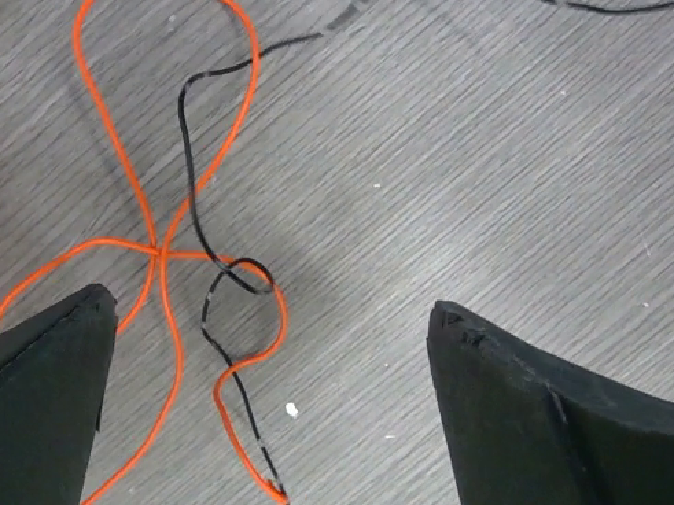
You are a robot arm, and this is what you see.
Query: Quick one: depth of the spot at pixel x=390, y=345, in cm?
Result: 21.0 centimeters
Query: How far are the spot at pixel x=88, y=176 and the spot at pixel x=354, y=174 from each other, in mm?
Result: 84 millimeters
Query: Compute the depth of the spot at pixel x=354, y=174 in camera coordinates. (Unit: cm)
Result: 19.5 centimeters
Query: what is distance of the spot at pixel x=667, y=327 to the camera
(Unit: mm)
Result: 232 millimeters
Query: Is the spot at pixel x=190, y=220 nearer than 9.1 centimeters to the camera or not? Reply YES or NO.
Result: NO
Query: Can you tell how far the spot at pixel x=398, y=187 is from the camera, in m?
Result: 0.199 meters
